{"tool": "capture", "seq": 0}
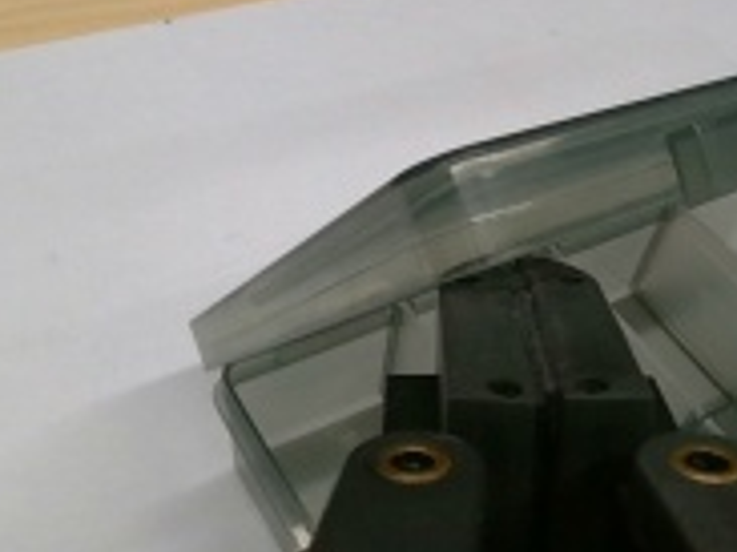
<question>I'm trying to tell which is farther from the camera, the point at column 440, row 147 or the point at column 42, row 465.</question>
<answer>I think the point at column 440, row 147.</answer>
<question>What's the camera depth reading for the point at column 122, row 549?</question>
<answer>About 21.4 cm from the camera.</answer>
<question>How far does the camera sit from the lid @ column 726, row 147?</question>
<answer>Roughly 9.5 cm.</answer>
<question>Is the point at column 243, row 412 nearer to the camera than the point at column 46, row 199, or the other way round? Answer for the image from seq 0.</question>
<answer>The point at column 243, row 412 is closer to the camera.</answer>
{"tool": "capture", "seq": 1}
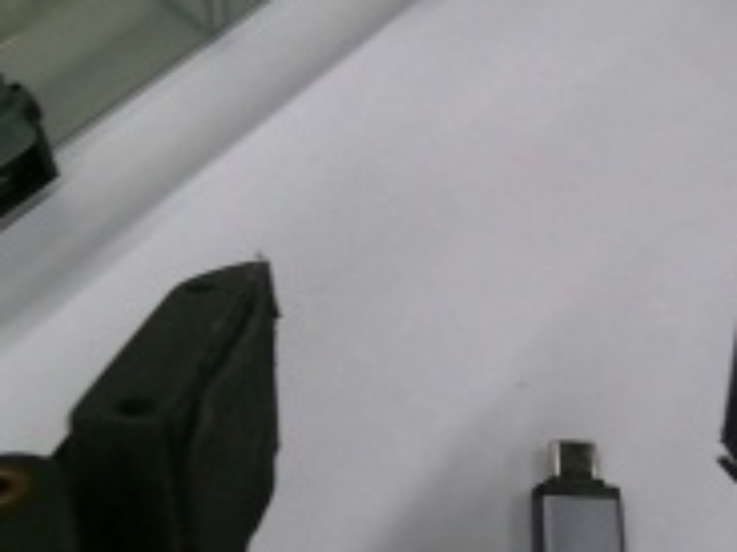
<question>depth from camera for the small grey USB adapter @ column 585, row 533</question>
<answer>I'd estimate 13.5 cm.</answer>
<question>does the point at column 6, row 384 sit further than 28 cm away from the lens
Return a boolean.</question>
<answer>false</answer>
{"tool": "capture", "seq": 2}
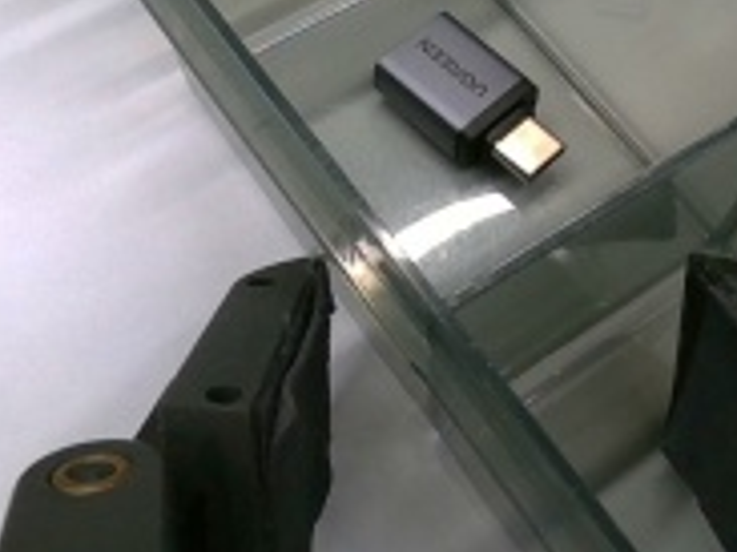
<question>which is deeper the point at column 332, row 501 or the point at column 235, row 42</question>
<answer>The point at column 332, row 501 is further away.</answer>
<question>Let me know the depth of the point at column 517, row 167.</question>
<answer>I'd say 11.8 cm.</answer>
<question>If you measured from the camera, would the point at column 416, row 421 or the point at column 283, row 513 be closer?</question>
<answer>The point at column 283, row 513 is the nearer one.</answer>
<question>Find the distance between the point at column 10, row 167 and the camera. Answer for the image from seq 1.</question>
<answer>Around 15.2 cm.</answer>
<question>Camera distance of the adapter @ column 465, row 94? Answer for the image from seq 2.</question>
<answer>I'd estimate 11.8 cm.</answer>
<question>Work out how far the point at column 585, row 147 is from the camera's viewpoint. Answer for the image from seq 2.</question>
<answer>Approximately 12.3 cm.</answer>
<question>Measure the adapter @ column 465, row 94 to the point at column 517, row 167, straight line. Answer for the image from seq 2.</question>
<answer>Looks like 1.2 cm.</answer>
